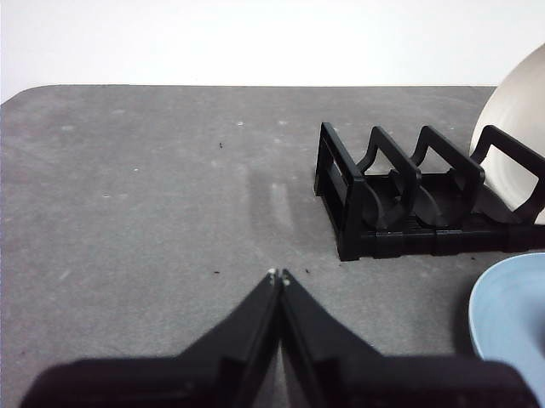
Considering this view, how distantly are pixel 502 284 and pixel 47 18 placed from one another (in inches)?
30.03

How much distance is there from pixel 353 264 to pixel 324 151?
0.396ft

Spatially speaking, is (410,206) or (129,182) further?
(129,182)

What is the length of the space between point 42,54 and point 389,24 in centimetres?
63.0

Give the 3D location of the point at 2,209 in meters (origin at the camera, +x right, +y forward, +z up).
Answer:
(-0.260, 0.364, -0.005)

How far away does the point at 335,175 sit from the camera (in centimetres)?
36.7

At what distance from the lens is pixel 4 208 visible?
14.33 inches

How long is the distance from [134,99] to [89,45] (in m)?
0.14

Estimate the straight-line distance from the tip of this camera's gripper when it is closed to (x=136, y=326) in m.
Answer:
0.17

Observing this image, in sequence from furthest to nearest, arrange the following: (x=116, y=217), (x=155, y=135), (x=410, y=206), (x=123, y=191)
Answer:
(x=155, y=135), (x=123, y=191), (x=116, y=217), (x=410, y=206)

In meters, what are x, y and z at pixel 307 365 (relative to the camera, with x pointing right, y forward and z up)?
(0.006, 0.077, -0.032)

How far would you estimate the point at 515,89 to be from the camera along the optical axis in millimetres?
420

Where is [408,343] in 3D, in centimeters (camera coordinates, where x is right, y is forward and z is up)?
(8.6, 25.8, -9.3)

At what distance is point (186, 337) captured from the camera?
0.25m

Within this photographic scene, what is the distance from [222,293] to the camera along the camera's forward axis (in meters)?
0.29

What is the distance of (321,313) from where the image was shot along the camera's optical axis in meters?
0.10

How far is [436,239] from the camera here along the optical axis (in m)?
0.33

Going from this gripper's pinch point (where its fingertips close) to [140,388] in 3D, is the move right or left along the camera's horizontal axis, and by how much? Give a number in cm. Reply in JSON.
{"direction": "left", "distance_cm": 1.9}

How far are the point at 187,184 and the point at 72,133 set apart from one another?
0.703 feet

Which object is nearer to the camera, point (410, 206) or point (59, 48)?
point (410, 206)

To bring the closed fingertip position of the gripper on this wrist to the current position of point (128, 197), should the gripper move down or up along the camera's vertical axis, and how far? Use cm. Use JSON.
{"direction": "up", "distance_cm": 3.4}

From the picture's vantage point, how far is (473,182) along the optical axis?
0.32 m

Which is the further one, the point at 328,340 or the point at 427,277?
the point at 427,277

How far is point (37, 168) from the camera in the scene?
0.43 meters

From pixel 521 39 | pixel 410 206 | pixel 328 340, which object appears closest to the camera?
pixel 328 340

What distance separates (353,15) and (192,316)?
0.65 metres

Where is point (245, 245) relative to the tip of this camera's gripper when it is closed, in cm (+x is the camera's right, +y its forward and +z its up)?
(-2.9, 20.3, -0.9)
